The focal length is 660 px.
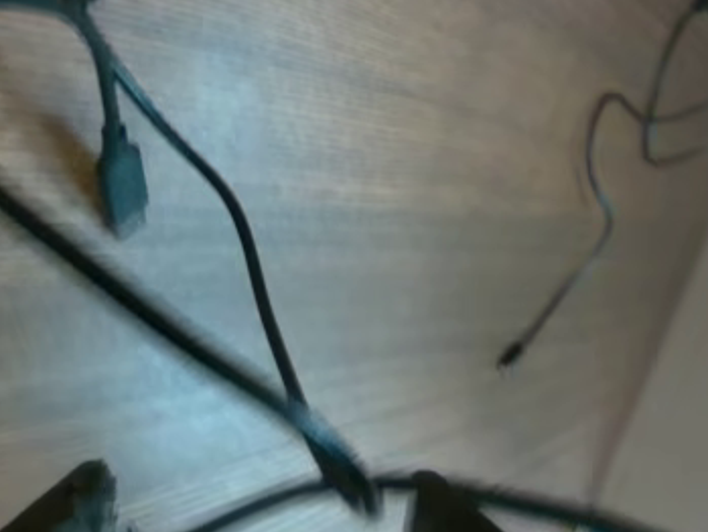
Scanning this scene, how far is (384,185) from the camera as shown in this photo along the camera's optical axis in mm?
309

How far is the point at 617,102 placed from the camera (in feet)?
1.54

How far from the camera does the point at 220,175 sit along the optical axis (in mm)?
235

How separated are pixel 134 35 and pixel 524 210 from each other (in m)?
0.29

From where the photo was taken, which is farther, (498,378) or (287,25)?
(498,378)

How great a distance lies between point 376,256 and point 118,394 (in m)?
0.14

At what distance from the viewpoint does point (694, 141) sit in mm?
619

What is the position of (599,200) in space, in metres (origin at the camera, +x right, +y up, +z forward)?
(0.178, 0.049, 0.510)

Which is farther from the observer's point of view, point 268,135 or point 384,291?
point 384,291

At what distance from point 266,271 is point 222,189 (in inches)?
1.83

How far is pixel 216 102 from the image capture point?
0.22 m

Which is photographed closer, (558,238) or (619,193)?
(558,238)

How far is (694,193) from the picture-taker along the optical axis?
0.68m

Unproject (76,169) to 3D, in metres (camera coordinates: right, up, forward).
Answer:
(-0.085, 0.029, 0.191)

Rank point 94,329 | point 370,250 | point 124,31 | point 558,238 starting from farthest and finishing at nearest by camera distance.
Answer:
point 558,238
point 370,250
point 94,329
point 124,31

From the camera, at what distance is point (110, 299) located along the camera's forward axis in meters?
0.22

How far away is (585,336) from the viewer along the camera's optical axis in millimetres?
599

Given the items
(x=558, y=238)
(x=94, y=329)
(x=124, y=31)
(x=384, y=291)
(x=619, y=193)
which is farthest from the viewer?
(x=619, y=193)

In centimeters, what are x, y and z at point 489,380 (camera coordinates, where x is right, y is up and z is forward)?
(9.4, -8.1, 48.2)

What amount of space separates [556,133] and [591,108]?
0.04 m

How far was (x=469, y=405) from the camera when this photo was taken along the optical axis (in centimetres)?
47.5

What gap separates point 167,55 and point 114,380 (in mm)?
116

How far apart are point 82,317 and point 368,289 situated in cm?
15.3
